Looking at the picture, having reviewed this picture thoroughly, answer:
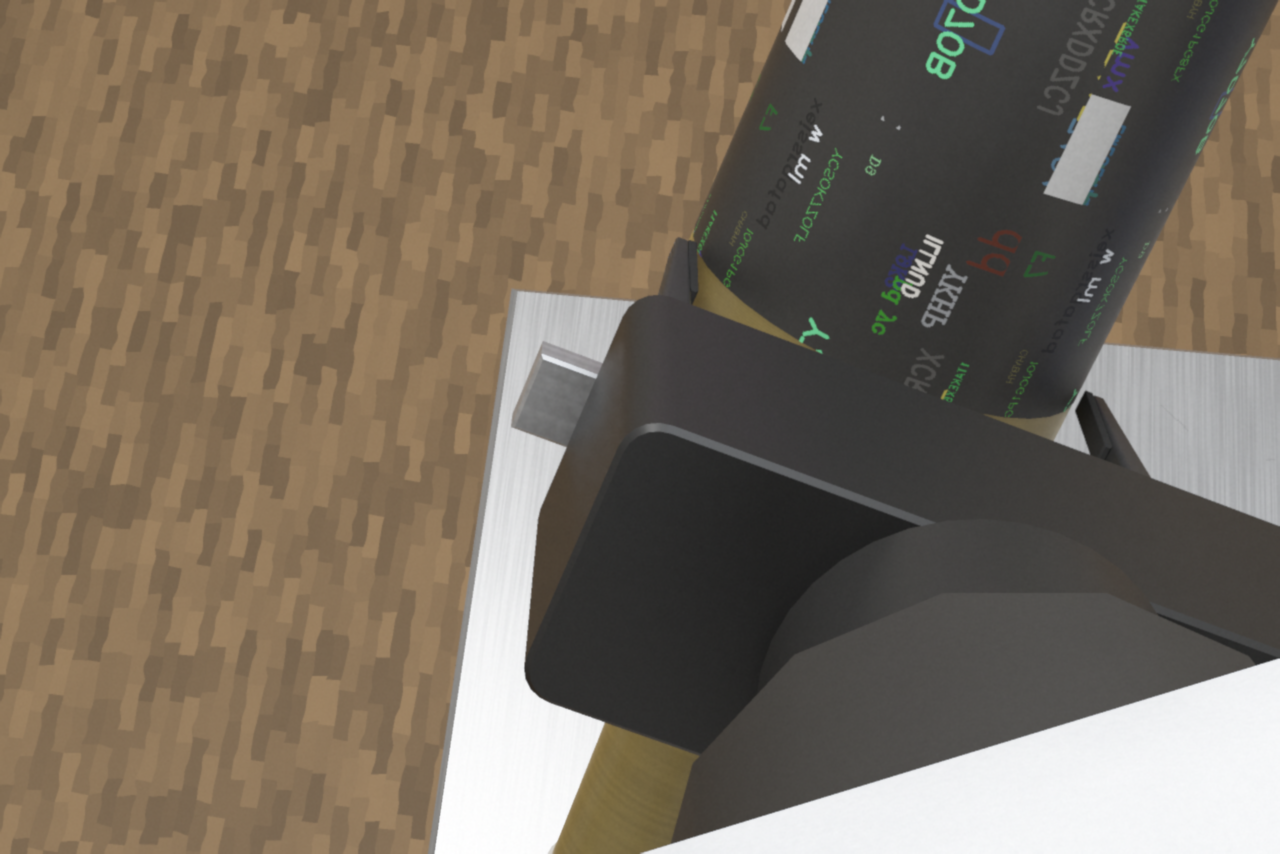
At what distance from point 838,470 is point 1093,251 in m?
0.115

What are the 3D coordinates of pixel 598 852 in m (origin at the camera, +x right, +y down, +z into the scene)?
(-0.008, 0.083, 0.527)

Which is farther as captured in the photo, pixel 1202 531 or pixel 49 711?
pixel 49 711

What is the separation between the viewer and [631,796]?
52.0cm

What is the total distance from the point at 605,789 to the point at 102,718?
105.5 centimetres

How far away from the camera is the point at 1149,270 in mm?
1692

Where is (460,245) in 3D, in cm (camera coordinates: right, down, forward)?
(-11.3, -11.4, 169.6)

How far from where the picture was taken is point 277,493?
1606mm

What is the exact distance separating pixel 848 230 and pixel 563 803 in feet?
0.814

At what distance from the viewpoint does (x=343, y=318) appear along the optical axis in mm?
1668

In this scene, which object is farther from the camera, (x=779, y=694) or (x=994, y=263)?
(x=994, y=263)

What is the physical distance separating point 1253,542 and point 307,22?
1452 mm

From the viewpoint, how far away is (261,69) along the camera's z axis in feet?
5.785

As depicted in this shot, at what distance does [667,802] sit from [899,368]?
110 millimetres

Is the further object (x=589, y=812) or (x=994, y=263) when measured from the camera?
(x=589, y=812)

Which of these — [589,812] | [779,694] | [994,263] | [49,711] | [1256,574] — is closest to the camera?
[779,694]

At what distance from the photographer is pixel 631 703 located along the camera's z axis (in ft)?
1.194

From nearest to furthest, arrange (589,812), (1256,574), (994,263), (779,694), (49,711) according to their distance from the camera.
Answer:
(779,694), (1256,574), (994,263), (589,812), (49,711)

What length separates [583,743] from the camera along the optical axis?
667 mm

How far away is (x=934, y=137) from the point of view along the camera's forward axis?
0.442 metres

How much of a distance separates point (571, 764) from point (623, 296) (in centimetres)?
102.7

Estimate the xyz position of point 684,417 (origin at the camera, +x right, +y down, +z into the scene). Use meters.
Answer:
(0.006, -0.001, 0.352)

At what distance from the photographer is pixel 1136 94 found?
43.9 centimetres
